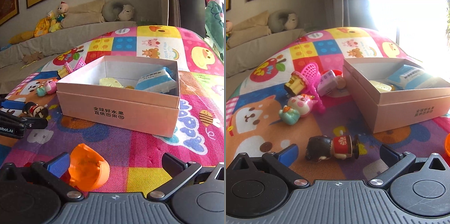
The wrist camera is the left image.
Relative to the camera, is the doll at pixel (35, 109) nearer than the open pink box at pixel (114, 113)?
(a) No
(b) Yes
a
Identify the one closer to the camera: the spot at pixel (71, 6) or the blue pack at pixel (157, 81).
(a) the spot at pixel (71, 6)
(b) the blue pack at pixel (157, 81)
b
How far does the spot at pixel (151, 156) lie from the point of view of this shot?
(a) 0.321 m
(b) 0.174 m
b
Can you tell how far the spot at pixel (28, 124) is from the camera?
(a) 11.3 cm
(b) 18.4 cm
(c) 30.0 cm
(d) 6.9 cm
b
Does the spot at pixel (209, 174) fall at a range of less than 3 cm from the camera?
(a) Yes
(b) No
b
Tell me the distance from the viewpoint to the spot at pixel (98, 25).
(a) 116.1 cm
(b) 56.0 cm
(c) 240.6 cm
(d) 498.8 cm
a
